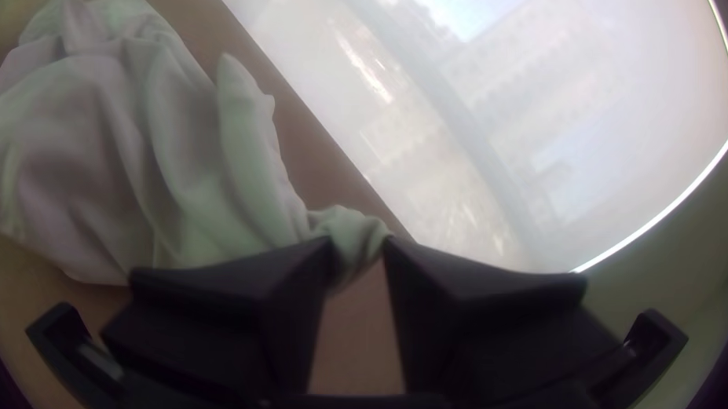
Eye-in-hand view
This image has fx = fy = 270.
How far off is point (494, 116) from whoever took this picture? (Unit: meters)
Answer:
0.545 m
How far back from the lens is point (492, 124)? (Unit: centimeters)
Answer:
55.6 cm
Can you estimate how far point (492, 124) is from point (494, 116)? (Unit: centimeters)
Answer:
2.0 cm
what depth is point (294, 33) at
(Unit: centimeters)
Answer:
62.9 cm
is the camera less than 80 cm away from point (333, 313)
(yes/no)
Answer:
yes
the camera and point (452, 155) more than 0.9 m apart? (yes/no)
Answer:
no
